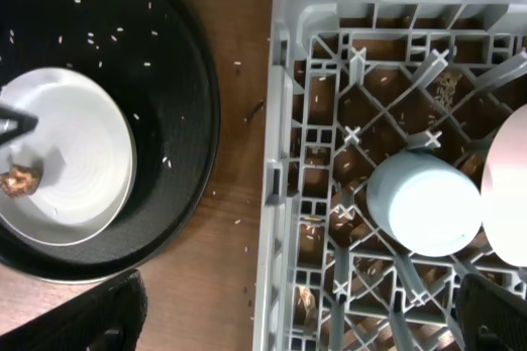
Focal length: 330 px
how far sideways is the white bowl @ (88, 159) from the tool tip
Give it in cm. Positive means right.
-23.2

Please estimate how far the white bowl @ (88, 159) lies ahead of the gripper tips along its pointing axis. Give it in cm.
25.7

